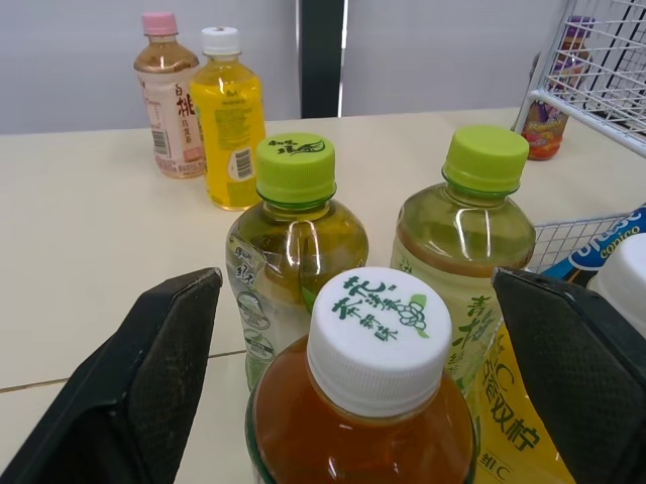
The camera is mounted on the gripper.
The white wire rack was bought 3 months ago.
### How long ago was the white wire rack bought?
3 months ago

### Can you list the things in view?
There are several drink bottles with white, green and pink caps, a white wire rack, a blue package, a pale tabletop and two black gripper fingers.

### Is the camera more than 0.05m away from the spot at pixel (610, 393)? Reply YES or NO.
YES

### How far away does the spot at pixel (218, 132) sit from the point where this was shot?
0.334m

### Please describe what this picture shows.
Two open black gripper fingers reach toward a group of drink bottles on a pale surface, with a white-capped bottle of reddish-brown liquid in front and a white wire rack at the right.

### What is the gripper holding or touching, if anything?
Nothing that can be seen; its fingers are open

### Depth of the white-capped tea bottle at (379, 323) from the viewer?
0.078m

